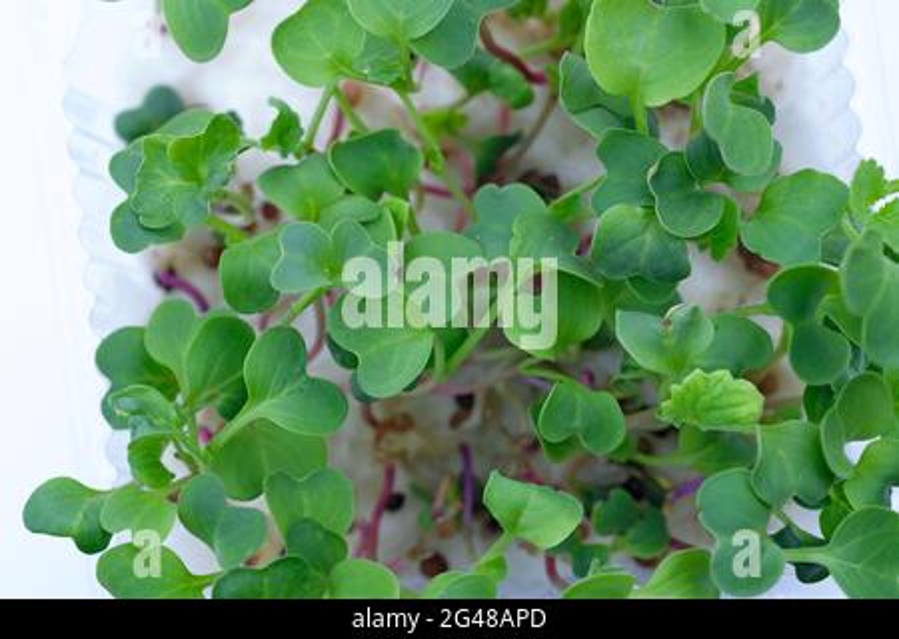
spatial distance the thin green stem at [436, 154] to the red stem at [376, 518] - 6.8 cm
more distant of the green leaf at [740, 536] / the red stem at [376, 518] - the red stem
measured distance the point at [838, 84] to the green leaf at [740, 536] - 10.0 cm
